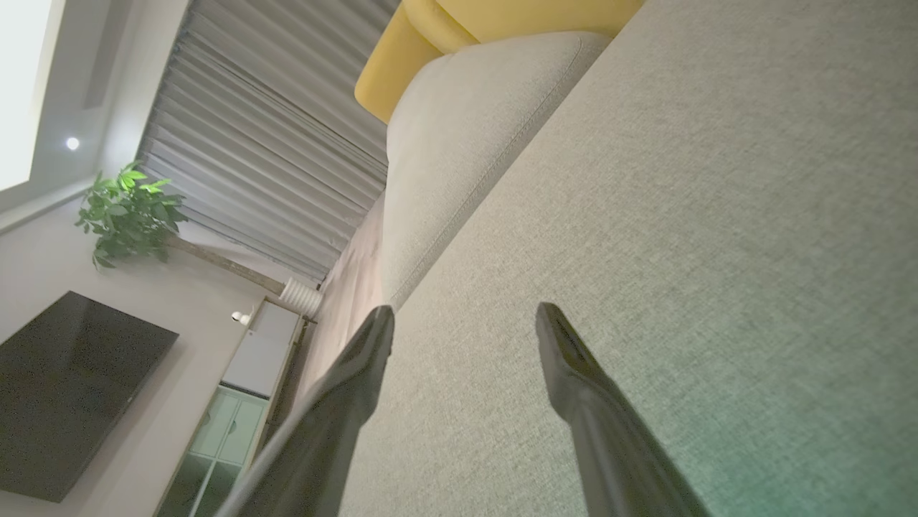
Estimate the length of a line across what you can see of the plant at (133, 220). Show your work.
Real size ≈ 65.8 cm
Endpoints: (114, 178), (150, 257)
Size in the image = √((150 − 114)² + (257 − 178)²) = 87 px
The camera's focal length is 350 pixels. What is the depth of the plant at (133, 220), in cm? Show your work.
Distance from the camera = focal length × real size ÷ size in the image = 350 × 65.8 ÷ 87 = 264.7 cm
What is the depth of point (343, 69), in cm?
308.5
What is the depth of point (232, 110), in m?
3.116
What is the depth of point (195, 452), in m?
1.844
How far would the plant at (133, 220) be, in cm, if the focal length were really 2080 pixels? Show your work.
Distance from the camera = focal length × real size ÷ size in the image = 2080 × 65.8 ÷ 87 = 1573.1 cm
